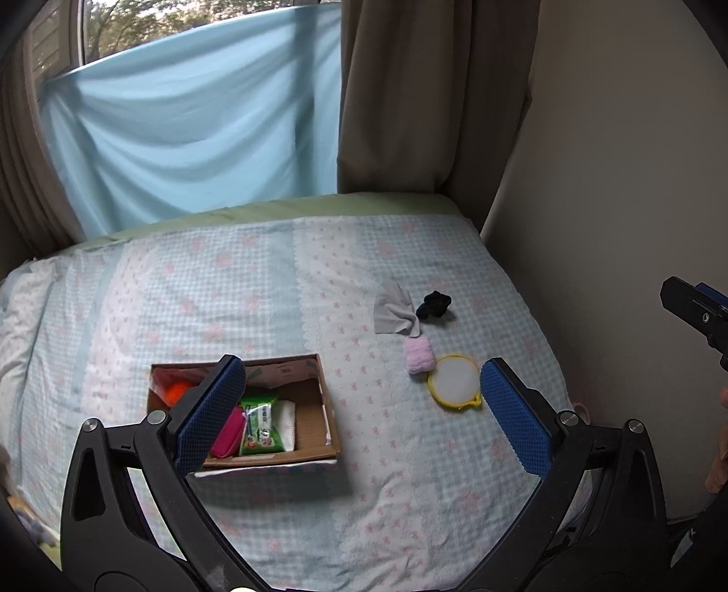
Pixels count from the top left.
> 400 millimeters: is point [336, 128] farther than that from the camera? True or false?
true
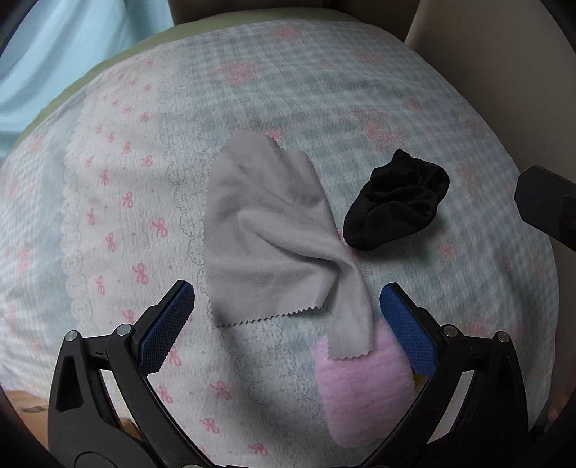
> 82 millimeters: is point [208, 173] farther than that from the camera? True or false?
true
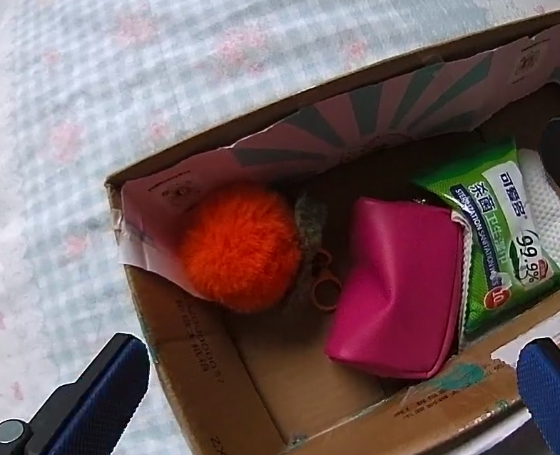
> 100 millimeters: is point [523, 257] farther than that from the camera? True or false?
true
